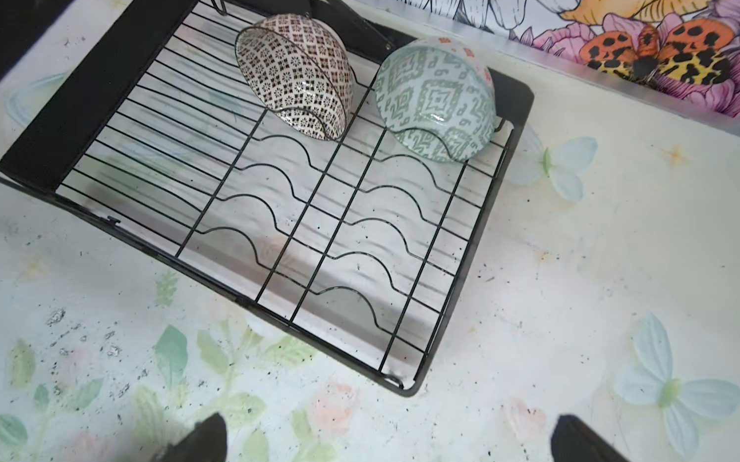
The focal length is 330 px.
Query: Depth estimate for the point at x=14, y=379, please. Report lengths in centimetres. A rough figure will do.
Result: About 33 centimetres from the camera.
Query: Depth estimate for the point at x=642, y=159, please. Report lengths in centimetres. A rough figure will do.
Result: I'd say 36 centimetres.
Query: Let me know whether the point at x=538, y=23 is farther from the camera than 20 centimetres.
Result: Yep.
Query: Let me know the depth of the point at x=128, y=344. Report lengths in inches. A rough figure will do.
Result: Roughly 13 inches.
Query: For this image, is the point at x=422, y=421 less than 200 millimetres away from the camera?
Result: Nope.
